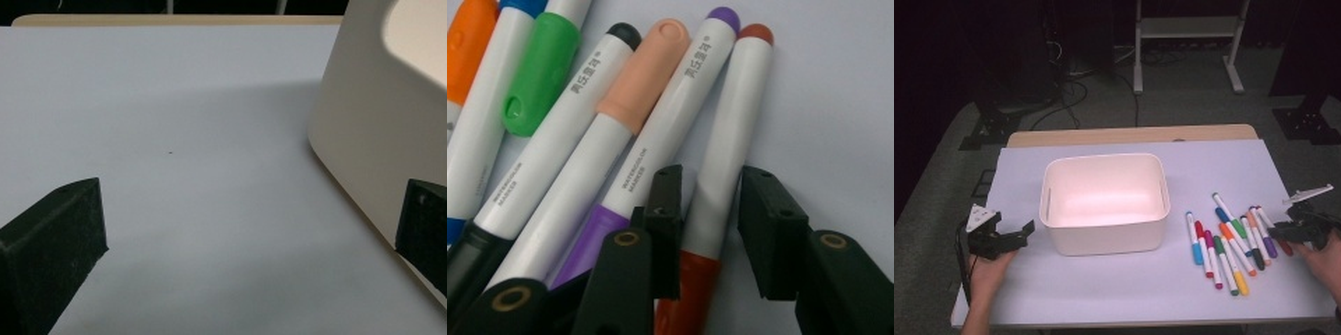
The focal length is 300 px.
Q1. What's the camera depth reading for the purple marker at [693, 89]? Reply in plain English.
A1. That's 106mm.

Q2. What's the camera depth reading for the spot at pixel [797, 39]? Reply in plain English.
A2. That's 125mm.

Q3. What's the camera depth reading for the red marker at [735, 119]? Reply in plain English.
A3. That's 106mm.

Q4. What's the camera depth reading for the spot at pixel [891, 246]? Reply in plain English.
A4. That's 104mm.

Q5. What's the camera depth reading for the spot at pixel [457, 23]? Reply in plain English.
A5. That's 118mm.

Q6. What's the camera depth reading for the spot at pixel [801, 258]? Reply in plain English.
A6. That's 67mm.

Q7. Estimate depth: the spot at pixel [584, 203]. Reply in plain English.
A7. About 103mm from the camera.

